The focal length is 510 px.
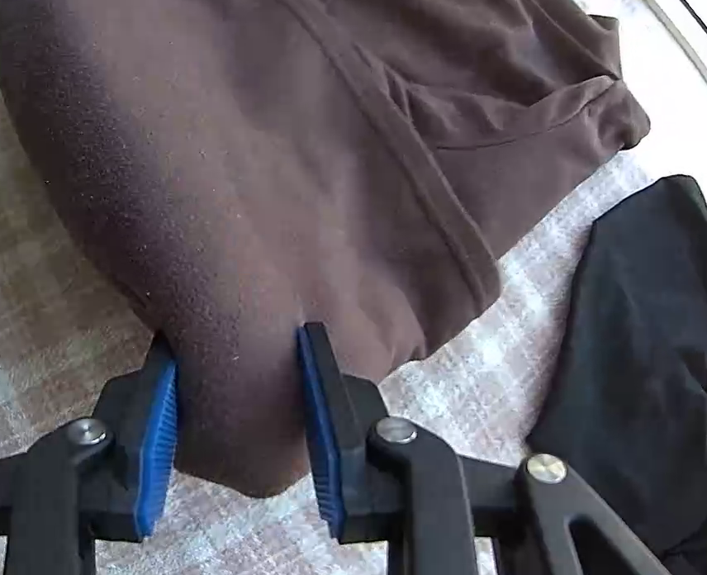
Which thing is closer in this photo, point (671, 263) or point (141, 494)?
point (141, 494)

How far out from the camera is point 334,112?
0.19 meters

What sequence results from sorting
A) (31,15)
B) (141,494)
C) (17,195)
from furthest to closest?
(17,195) → (31,15) → (141,494)

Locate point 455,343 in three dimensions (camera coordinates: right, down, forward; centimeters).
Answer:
(5.0, 2.8, 24.2)

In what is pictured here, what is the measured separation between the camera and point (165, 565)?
0.18 metres

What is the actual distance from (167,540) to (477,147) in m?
0.22

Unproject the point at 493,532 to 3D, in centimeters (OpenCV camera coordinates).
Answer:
(2.5, 4.1, 7.6)

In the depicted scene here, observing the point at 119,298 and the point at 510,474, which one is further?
the point at 119,298

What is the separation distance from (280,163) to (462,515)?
0.467 feet

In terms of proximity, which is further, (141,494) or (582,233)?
(582,233)

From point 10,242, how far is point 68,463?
166 millimetres

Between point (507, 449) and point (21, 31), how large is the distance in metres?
0.26

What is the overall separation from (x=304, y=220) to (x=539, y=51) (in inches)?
8.50

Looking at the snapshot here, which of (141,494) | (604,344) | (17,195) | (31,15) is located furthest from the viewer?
(604,344)

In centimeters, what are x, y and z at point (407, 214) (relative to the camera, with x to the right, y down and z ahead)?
(2.0, -2.6, 18.6)

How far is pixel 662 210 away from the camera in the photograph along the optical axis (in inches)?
11.77

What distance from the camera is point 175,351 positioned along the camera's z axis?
108 mm

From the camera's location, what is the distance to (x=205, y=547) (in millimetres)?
185

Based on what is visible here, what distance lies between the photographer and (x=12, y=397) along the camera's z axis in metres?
0.17

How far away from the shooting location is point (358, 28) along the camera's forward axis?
0.808 ft

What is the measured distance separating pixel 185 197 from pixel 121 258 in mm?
21

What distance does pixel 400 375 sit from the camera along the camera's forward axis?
0.755ft

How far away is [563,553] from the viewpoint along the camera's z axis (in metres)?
0.06
